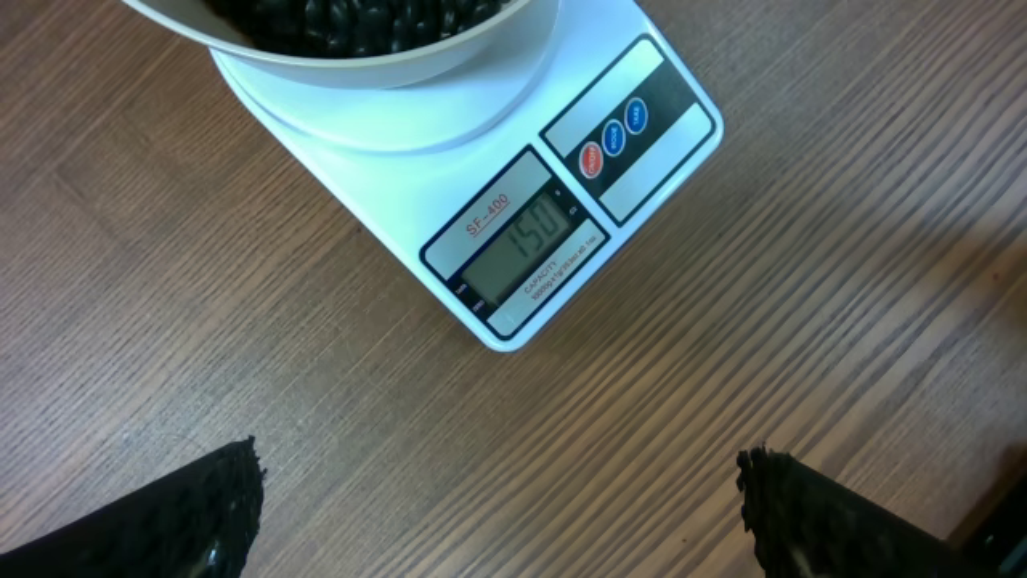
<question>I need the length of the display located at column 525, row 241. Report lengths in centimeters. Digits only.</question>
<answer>5.0</answer>
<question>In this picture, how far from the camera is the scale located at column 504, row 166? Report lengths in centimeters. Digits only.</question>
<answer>22.1</answer>
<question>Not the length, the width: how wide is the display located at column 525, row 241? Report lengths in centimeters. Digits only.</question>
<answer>1.9</answer>
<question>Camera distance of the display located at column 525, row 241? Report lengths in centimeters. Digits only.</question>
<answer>22.7</answer>
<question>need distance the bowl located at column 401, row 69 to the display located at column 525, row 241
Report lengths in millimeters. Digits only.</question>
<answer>99</answer>
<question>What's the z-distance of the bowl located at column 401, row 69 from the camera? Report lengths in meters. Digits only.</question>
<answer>0.144</answer>
